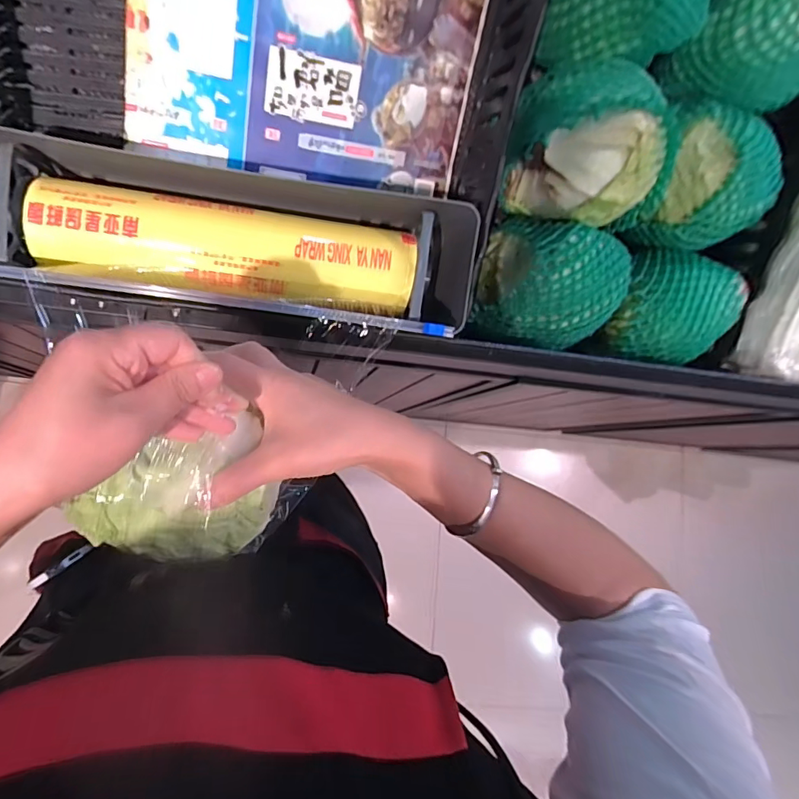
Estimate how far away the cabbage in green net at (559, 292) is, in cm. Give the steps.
Endpoints: (476, 283), (630, 283)
Actual size: about 15.9 cm
Size in the image = 630 - 476 = 154 px
Focal length: about 470 px
Depth = focal length * actual size / size in the image = 470 * 15.9 / 154 = 48.5 cm
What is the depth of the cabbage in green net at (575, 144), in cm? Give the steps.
Endpoints: (507, 145), (670, 145)
Actual size: about 15.6 cm
Size in the image = 670 - 507 = 163 px
Depth = focal length * actual size / size in the image = 470 * 15.6 / 163 = 45.0 cm
